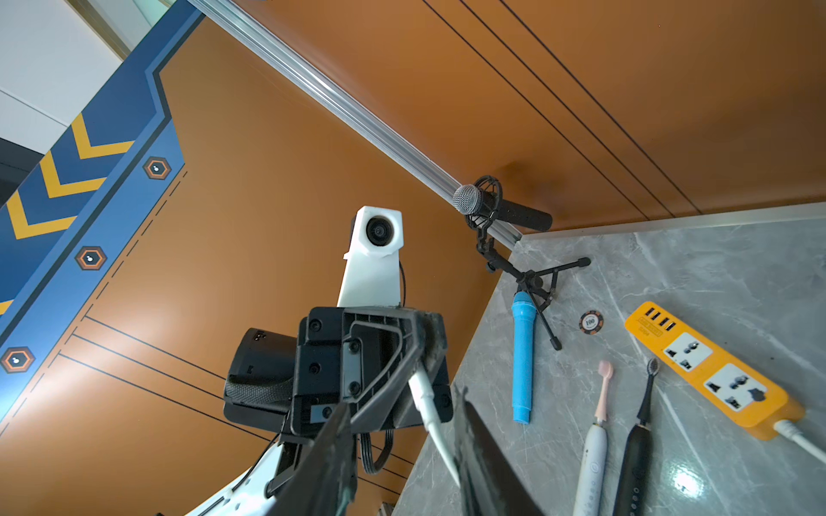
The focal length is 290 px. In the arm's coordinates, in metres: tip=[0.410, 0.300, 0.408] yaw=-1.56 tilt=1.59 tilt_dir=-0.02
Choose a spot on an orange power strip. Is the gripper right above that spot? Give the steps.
Orange power strip: at (710, 371)
Where the gripper would land: below the picture
Offset right in the picture: about 0.072 m
Offset up in the picture: about 0.173 m
Picture right, in the arm's axes = (cos(yaw), sin(yaw)) = (cos(-1.56), sin(-1.56)) = (0.011, -1.000)
Picture up, in the arm's axes = (-sin(yaw), cos(yaw)) = (1.000, 0.011)
Move = offset right * picture right + offset up * picture up = 0.072 * (0.011, -1.000) + 0.173 * (1.000, 0.011) = (0.174, -0.070) m
Goal = tip + move = (0.410, 0.300) + (0.174, -0.070) = (0.584, 0.230) m
Length of the move = sqrt(0.174^2 + (-0.070)^2) = 0.188 m
Lined up (within 0.02 m)? 0.188 >= 0.02, so no
